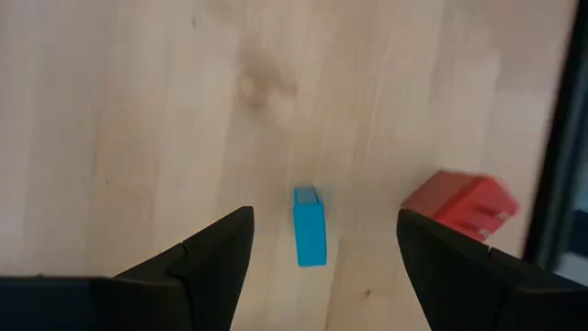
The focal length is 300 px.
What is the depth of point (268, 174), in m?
0.217
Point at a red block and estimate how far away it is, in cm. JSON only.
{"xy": [459, 204], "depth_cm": 16.4}
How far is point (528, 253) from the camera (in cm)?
22.6
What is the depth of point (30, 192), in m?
0.215
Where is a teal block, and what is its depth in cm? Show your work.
Location: (309, 226)
Edges: (294, 227), (325, 224)
Size in pixels = √((325 - 294)² + (227 - 224)²) = 31 px
True size ≈ 1.6 cm
Distance from the camera = focal length × true size / size in pixels = 300 × 1.6 / 31 = 15.5 cm
